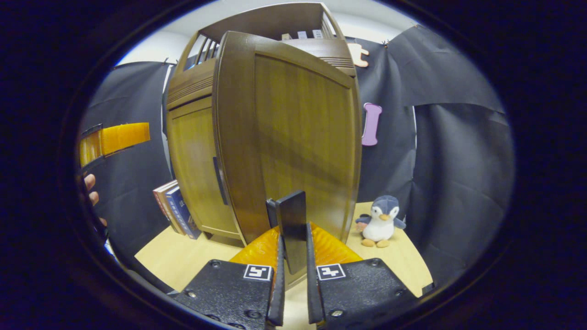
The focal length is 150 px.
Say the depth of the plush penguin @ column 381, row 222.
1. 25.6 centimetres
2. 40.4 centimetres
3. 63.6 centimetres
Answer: 2
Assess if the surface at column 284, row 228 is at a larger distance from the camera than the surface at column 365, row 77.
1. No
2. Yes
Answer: 1
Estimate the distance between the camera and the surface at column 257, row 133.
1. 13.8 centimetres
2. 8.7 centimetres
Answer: 1
